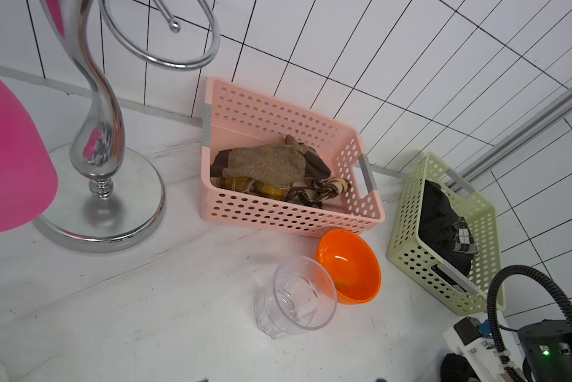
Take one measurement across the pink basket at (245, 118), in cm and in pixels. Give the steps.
Real size ≈ 22.2 cm
Edges: (284, 231), (302, 107)
Size in the image = √((302 - 284)² + (231 - 107)²) = 125 px
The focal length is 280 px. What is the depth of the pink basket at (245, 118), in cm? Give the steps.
Depth = focal length · real size / size in the image = 280 · 22.2 / 125 = 49.7 cm
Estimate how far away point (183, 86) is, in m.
0.47
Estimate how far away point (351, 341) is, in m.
0.42
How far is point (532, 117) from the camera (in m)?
0.65
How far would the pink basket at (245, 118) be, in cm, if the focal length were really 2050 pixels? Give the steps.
Depth = focal length · real size / size in the image = 2050 · 22.2 / 125 = 364.1 cm
